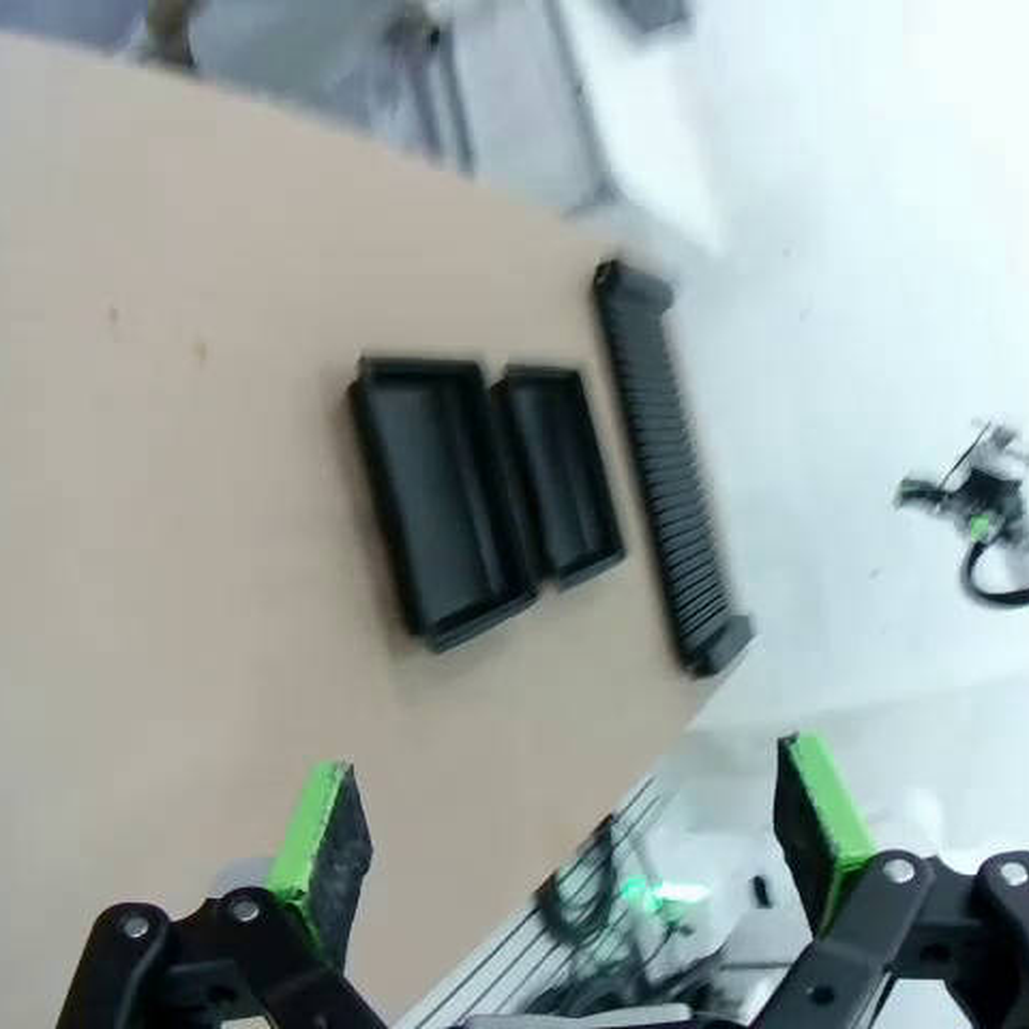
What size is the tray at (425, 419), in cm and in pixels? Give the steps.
Real size ≈ 19.0 cm
Opposite edges: (408, 358), (477, 633)
Size in pixels = √((477 − 408)² + (633 − 358)²) = 284 px
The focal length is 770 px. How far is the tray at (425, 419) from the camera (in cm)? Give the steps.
Depth = focal length × real size ÷ size in pixels = 770 × 19.0 ÷ 284 = 51.5 cm
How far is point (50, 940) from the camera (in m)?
0.233
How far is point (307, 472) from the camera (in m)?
0.440
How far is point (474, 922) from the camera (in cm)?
47.5
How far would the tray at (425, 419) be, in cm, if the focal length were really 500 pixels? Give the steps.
Depth = focal length × real size ÷ size in pixels = 500 × 19.0 ÷ 284 = 33.5 cm
